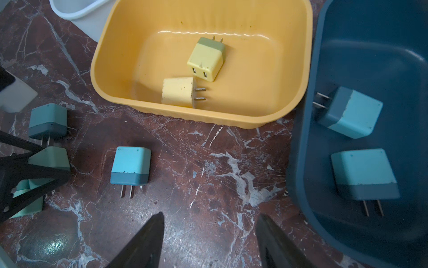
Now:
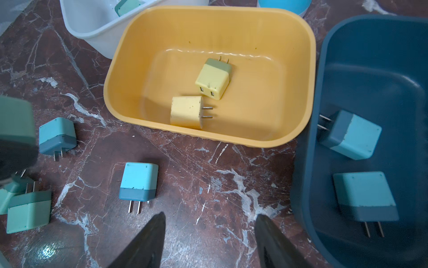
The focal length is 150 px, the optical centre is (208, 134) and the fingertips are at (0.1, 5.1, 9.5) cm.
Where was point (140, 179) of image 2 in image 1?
[131, 163]
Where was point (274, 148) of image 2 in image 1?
[270, 128]
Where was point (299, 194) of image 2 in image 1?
[294, 174]
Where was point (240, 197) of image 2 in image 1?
[235, 180]
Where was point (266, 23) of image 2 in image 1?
out of view
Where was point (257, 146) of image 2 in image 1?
[250, 123]
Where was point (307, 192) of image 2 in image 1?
[301, 171]
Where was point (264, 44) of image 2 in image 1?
[260, 21]
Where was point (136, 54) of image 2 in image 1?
[125, 35]
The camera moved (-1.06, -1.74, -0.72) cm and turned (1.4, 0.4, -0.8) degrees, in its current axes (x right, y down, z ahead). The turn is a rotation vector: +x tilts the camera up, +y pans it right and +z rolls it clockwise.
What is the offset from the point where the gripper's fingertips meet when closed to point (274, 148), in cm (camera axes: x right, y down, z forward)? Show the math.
In image 1: (270, 128)
Lens distortion: small, but non-square pixels can throw off triangulation
Depth ≈ 20.9 cm
Right of the camera ≈ 9.2 cm
Down from the camera ≈ 1.7 cm
Offset = (right, down, depth) - fingertips = (9.2, 1.7, 20.9) - (0.1, 5.1, 9.5) = (9.1, -3.4, 11.4) cm
Would the fingertips close on that exact spot? no
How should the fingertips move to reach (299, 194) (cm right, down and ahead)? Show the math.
In image 1: (294, 174)
Lens distortion: small, but non-square pixels can throw off triangulation
Depth ≈ 14.4 cm
Right of the camera ≈ 8.7 cm
Down from the camera ≈ 5.3 cm
Offset = (right, down, depth) - fingertips = (8.7, 5.3, 14.4) - (0.1, 5.1, 9.5) = (8.6, 0.2, 4.9) cm
Would the fingertips close on that exact spot? no
